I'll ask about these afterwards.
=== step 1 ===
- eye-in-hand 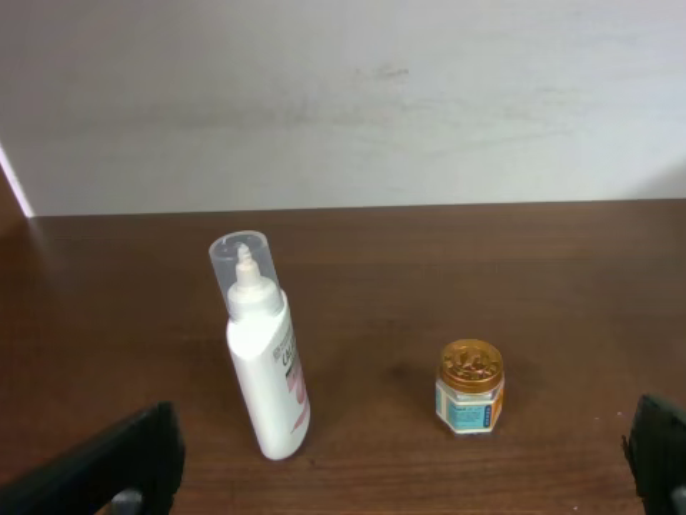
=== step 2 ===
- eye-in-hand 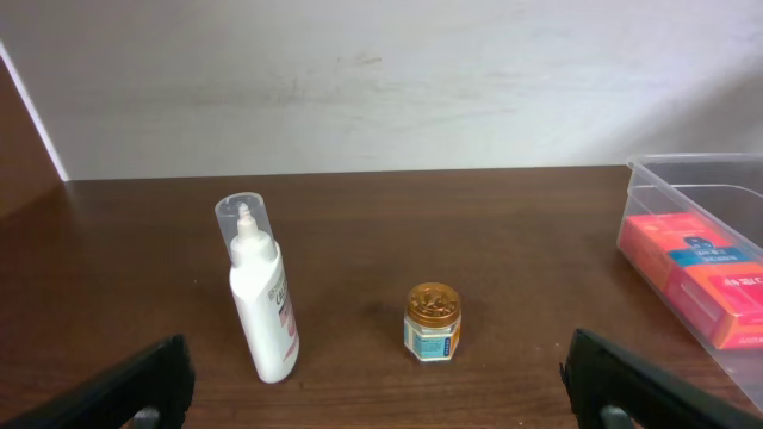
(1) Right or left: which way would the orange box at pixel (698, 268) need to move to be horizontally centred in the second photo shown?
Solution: left
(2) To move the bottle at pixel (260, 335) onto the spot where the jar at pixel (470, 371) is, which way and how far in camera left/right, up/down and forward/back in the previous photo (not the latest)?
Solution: right 114 mm / down 29 mm / forward 43 mm
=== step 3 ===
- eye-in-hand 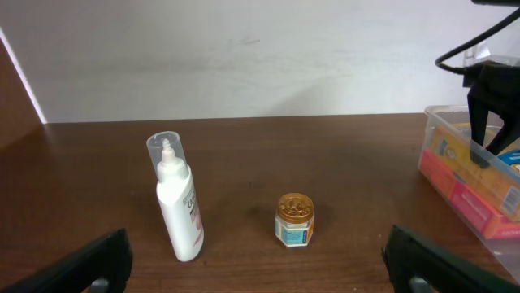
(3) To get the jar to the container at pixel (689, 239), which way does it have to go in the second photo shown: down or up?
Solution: up
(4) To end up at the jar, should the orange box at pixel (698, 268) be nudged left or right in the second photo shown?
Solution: left
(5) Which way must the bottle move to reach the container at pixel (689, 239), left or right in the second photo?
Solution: right
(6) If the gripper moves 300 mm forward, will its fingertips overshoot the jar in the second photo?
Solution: yes
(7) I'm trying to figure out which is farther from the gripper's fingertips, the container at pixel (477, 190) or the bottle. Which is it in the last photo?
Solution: the container
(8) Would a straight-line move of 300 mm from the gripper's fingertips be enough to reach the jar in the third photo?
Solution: yes
